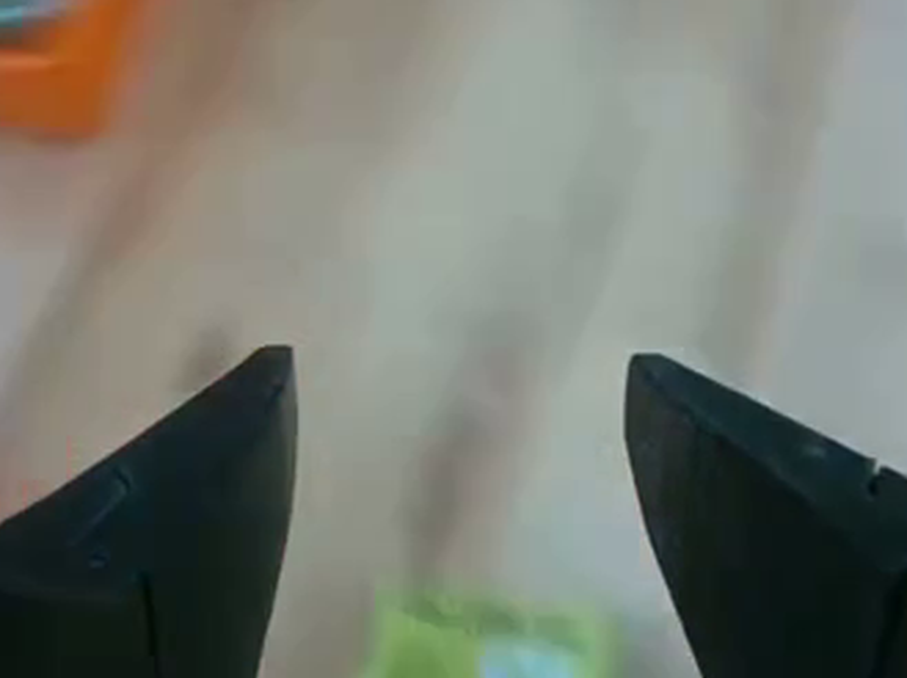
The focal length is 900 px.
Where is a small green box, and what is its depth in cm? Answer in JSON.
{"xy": [475, 657], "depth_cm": 21.3}
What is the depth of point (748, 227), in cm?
27.3
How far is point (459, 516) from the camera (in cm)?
23.0
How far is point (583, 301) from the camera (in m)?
0.260
